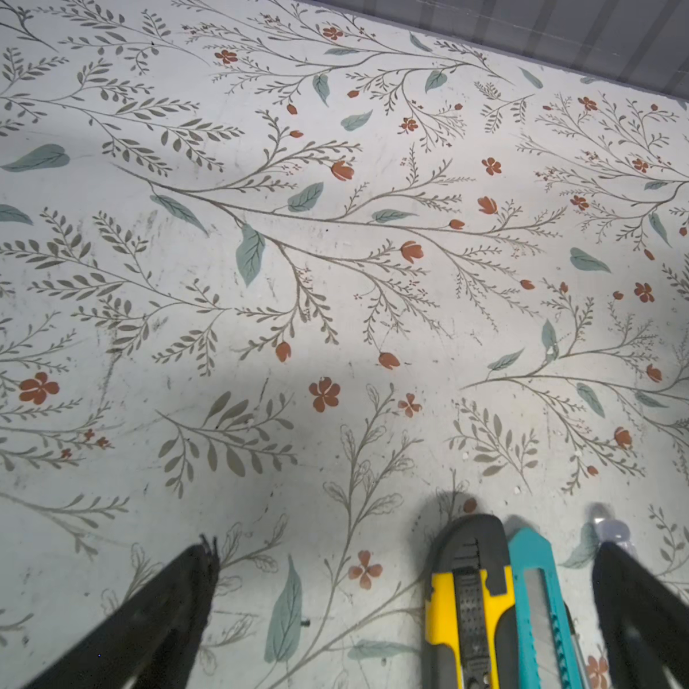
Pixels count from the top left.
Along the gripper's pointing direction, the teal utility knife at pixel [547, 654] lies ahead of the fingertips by 1.5 inches.
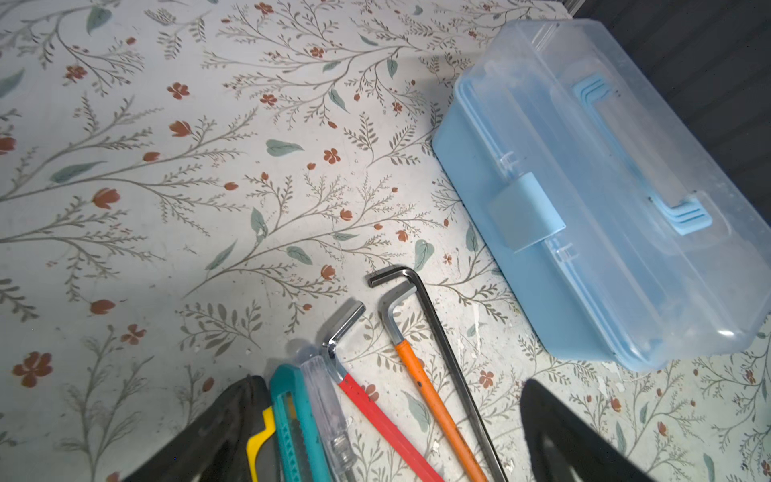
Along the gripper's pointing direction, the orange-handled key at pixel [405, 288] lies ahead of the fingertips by 5.1 inches.
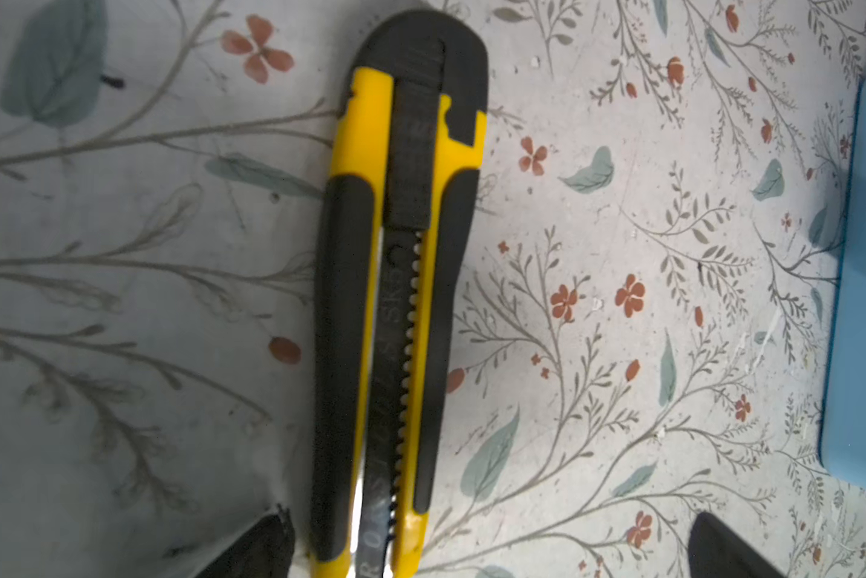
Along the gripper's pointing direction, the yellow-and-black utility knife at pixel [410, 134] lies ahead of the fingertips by 1.9 inches.
